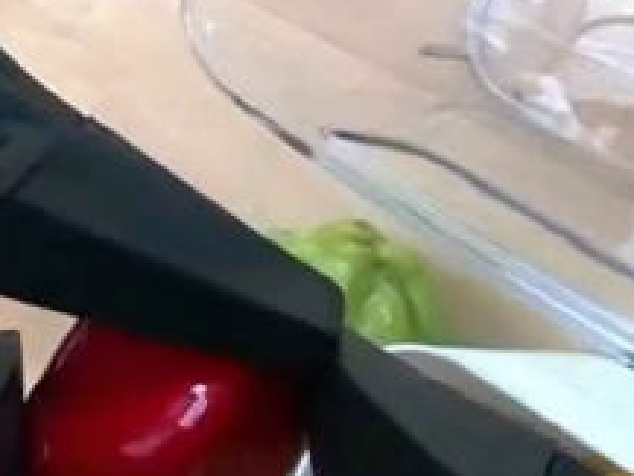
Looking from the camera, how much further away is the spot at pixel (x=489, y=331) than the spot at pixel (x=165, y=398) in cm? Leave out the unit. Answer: 19.9
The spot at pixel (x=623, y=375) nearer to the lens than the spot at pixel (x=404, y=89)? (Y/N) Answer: Y
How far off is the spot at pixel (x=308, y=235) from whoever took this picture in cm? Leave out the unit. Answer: 27.6
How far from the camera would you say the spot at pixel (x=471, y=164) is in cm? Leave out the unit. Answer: 29.9
